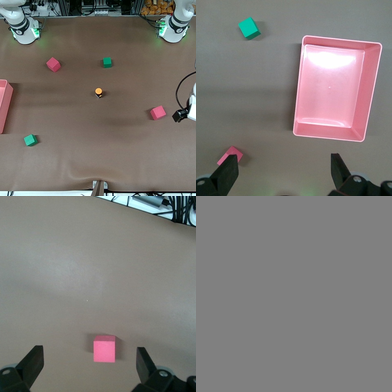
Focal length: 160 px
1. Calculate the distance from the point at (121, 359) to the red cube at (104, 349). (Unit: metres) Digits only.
0.09
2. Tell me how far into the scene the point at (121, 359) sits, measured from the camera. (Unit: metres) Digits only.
0.49
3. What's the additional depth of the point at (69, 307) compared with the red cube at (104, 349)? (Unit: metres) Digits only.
0.08
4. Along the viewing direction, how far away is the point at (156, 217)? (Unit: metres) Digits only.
0.47
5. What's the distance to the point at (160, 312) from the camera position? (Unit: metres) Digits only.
0.47
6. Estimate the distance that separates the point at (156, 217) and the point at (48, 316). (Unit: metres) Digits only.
0.46
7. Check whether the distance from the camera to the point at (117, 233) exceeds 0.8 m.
no
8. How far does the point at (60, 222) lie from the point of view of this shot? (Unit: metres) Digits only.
0.52
